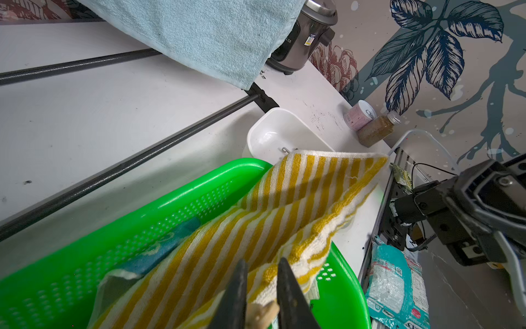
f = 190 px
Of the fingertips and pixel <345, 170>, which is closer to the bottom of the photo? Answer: the fingertips
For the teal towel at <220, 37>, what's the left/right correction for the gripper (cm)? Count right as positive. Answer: -6.9
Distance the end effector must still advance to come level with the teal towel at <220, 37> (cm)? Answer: 29.7
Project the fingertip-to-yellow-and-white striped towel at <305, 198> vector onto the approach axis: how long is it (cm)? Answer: 11.7
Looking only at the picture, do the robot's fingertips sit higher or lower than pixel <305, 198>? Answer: lower
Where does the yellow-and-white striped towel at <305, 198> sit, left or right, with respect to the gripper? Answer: right
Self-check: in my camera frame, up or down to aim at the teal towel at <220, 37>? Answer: up
